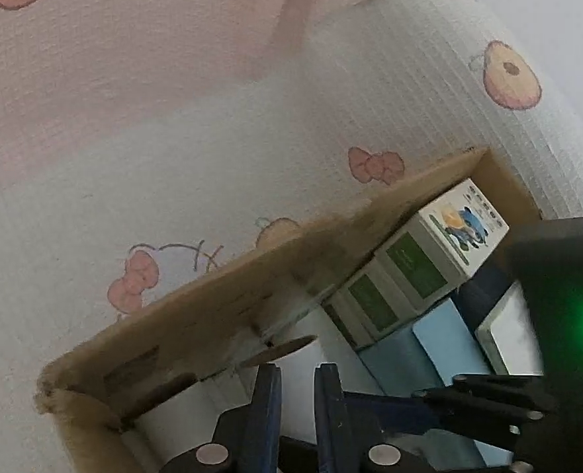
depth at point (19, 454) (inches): 7.4
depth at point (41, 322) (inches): 9.4
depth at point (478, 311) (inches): 9.1
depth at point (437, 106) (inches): 10.8
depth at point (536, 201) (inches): 9.6
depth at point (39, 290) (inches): 9.7
